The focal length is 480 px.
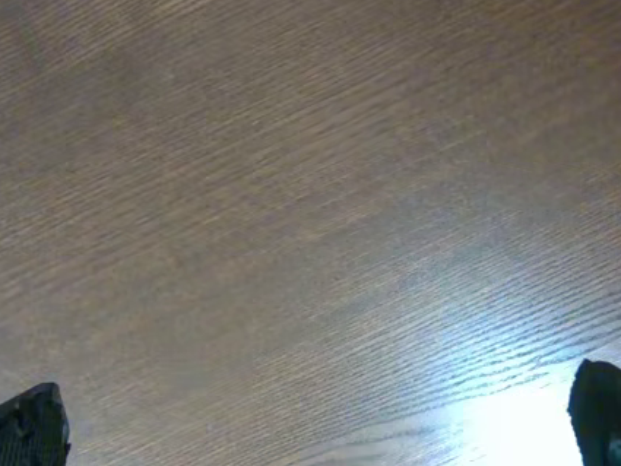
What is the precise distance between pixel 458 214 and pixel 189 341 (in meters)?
0.168

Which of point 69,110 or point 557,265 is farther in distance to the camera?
point 557,265

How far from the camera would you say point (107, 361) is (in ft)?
0.859

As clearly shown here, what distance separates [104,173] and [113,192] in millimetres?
11

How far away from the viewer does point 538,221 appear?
27.5 cm

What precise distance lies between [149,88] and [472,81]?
0.581ft

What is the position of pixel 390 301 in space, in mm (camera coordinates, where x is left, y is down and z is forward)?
(-46, 39, 272)

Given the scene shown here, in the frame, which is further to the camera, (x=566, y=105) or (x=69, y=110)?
(x=566, y=105)

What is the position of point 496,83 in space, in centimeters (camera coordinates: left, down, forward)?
(-10.3, -8.3, 26.7)

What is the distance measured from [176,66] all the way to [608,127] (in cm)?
24.5

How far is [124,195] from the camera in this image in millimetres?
256

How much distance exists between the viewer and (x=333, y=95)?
0.260m

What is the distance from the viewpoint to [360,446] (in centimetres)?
27.7

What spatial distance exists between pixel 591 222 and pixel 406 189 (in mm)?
110

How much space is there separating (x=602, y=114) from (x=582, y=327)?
124 mm

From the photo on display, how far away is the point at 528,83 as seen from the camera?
26.8 centimetres

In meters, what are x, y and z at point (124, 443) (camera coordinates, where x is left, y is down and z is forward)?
(0.106, 0.121, 0.266)

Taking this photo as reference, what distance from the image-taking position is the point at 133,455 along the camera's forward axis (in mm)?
267

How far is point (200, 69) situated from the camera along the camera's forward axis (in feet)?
0.832

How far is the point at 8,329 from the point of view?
10.09 inches
